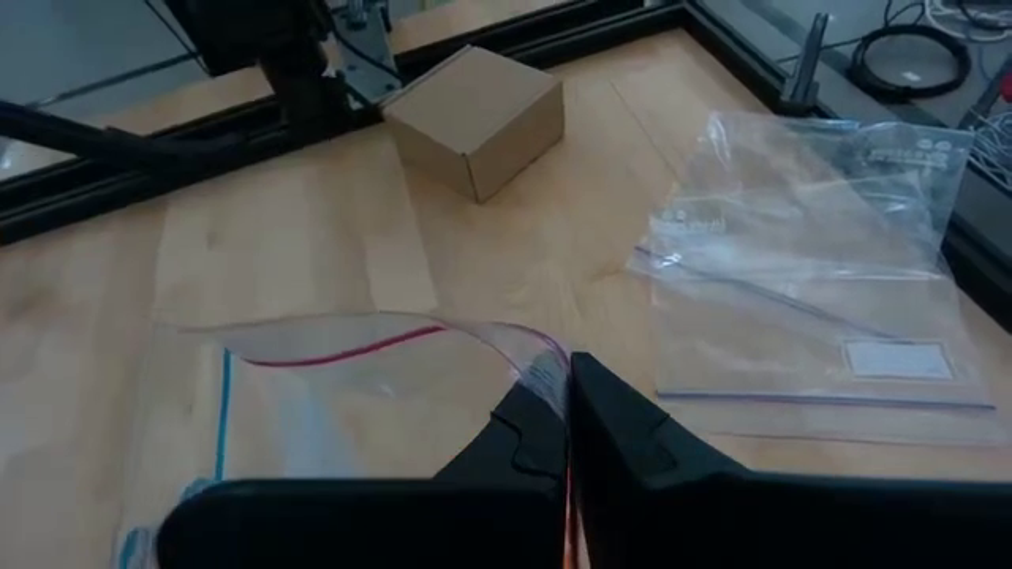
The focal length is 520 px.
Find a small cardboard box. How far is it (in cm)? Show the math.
Pixel: (476, 117)
Edge pixels: (418, 167), (534, 69)
Size in the image = sqrt((534 - 418)^2 + (167 - 69)^2) = 152 px
Real size ≈ 12.1 cm
Depth = focal length * real size / size in the image = 520 * 12.1 / 152 = 41.4 cm
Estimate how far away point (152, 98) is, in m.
0.574
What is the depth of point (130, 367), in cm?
36.4
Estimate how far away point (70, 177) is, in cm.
48.5
